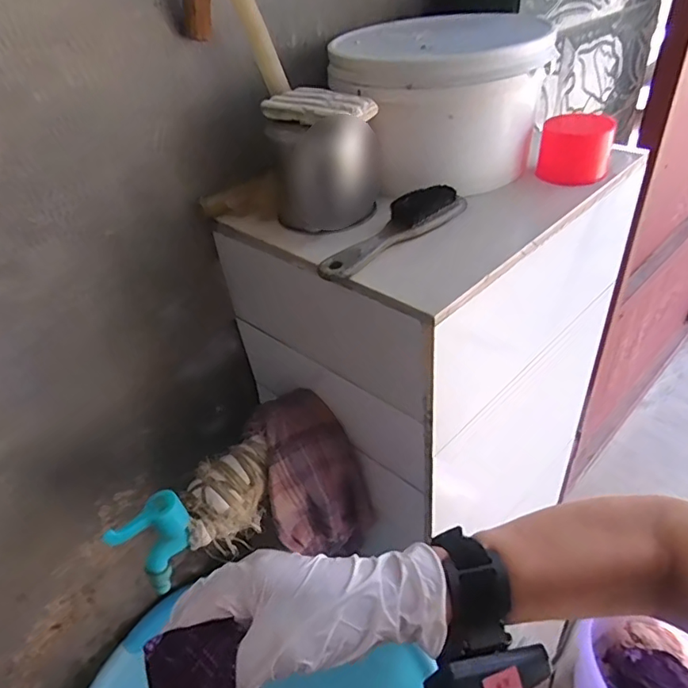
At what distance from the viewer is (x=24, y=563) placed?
0.536 meters

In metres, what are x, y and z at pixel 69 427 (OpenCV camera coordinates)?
(-0.268, 0.082, 0.508)

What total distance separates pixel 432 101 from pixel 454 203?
8.5cm

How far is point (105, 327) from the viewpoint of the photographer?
49.4 centimetres

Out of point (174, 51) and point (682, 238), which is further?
point (682, 238)

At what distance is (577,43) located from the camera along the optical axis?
629mm

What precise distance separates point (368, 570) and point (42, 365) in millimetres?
352

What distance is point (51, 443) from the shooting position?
502mm

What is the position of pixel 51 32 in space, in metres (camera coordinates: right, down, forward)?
(-0.211, -0.225, 0.376)

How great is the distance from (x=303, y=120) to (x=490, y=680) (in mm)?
407

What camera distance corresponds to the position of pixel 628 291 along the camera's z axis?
105.6 cm

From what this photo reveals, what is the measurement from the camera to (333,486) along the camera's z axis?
0.544 meters

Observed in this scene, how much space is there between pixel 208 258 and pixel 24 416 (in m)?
0.224

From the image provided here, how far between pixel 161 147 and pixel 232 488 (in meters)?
0.315

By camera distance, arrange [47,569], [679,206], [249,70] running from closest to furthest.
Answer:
1. [249,70]
2. [47,569]
3. [679,206]

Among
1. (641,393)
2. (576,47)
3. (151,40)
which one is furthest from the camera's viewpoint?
(641,393)

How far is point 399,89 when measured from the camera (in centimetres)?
42.8

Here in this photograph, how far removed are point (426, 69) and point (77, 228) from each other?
0.316 m

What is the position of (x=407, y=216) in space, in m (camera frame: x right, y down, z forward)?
(0.053, -0.106, 0.436)

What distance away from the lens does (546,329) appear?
0.683 metres

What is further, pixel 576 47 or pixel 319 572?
pixel 576 47

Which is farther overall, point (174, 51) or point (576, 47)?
point (576, 47)

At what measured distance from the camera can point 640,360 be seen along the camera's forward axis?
163.9 centimetres
